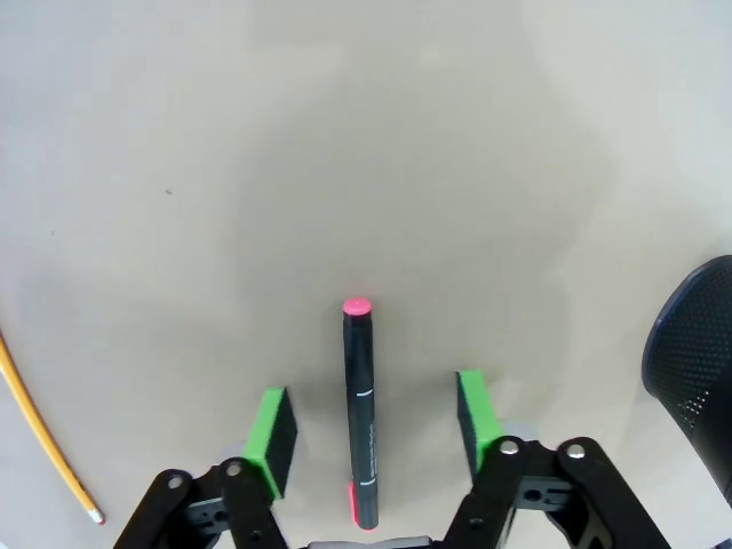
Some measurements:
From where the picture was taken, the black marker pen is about 13 centimetres away.
